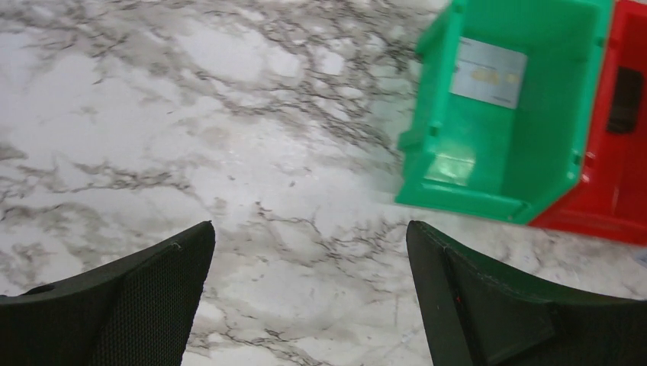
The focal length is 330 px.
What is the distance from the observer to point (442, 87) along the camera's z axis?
233 mm

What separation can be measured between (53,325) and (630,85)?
445mm

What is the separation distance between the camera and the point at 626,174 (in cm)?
32.1

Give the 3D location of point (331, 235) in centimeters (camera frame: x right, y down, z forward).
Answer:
(0.4, 4.5, 31.0)

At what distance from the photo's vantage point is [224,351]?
0.306m

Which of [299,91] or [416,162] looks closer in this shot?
[416,162]

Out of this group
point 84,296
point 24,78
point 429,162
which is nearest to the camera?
point 84,296

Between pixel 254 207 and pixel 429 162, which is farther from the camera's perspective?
pixel 254 207

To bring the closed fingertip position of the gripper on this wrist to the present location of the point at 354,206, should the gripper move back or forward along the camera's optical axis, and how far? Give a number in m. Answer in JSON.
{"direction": "forward", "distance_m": 0.162}

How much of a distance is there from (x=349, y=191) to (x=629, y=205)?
268mm

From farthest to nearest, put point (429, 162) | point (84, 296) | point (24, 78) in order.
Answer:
point (24, 78) > point (429, 162) > point (84, 296)

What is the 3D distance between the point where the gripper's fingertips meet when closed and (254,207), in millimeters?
165

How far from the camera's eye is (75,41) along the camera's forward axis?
0.943 ft

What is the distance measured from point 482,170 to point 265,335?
25.8 centimetres

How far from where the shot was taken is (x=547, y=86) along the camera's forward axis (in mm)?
283

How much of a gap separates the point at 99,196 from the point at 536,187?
376mm

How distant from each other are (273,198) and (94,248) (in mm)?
166

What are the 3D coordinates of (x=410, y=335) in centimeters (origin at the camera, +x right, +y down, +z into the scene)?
(8.1, 14.4, 31.9)

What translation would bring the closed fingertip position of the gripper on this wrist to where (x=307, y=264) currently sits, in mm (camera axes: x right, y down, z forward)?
(-11, 53, 160)

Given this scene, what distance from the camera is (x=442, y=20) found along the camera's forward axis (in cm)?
25.1

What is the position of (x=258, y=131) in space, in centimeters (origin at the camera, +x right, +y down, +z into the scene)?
(-6.3, -5.1, 30.2)

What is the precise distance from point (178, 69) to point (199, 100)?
33 millimetres

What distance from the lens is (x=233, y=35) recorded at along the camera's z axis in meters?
0.298

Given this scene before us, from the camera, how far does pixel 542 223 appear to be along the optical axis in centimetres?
28.6

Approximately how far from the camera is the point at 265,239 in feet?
1.001

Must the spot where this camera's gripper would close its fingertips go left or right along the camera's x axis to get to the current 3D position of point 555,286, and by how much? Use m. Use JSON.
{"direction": "right", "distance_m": 0.061}

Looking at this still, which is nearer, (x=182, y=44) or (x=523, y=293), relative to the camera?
(x=523, y=293)
